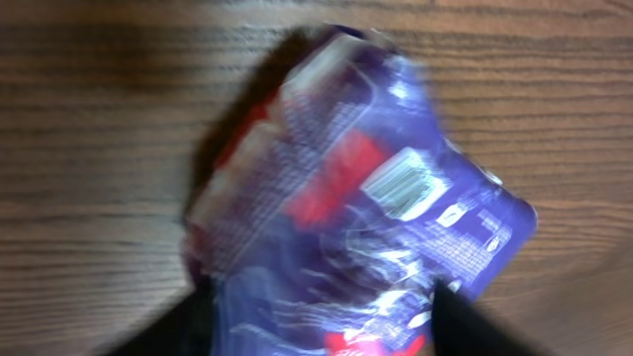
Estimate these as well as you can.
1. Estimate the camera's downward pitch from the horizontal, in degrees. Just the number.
59
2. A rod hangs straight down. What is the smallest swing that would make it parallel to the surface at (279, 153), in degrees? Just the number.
37
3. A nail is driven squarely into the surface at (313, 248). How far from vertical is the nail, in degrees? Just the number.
14
